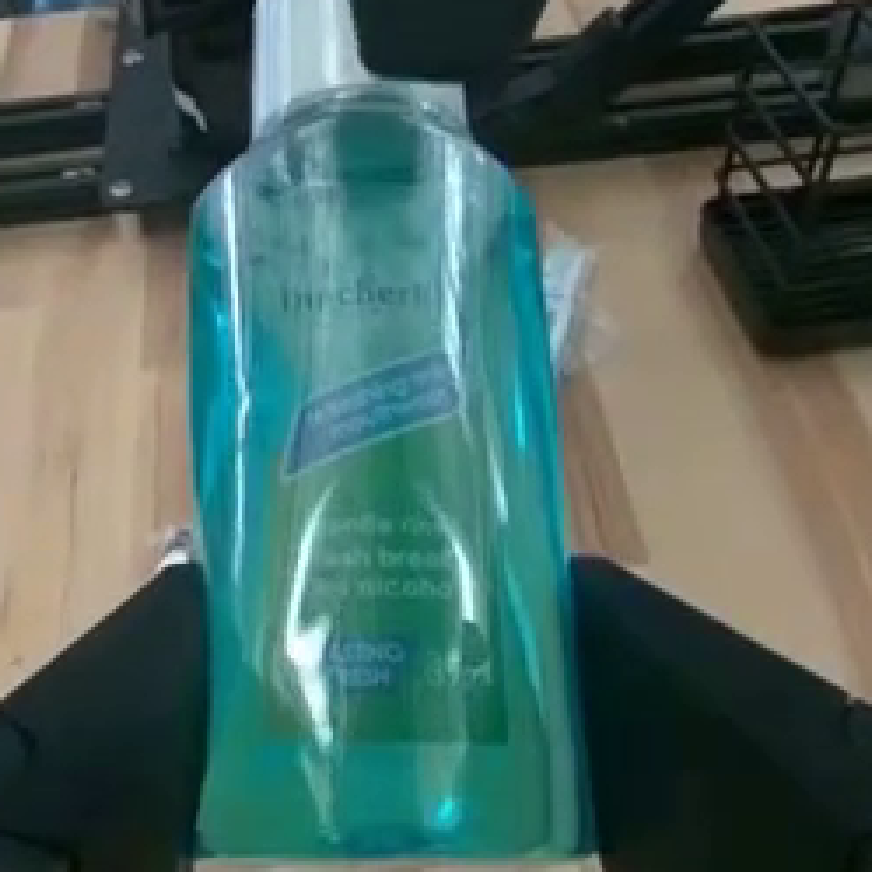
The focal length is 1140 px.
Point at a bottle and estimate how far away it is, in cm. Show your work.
Pixel: (372, 390)
Edges: (190, 407), (550, 398)
Apparent size = √((550 − 190)² + (407 − 398)²) = 360 px
True size ≈ 3.3 cm
Distance = focal length × true size ÷ apparent size = 1140 × 3.3 ÷ 360 = 10.4 cm
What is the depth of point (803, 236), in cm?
44.2
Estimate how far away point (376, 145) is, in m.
0.109
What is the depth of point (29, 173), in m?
0.531
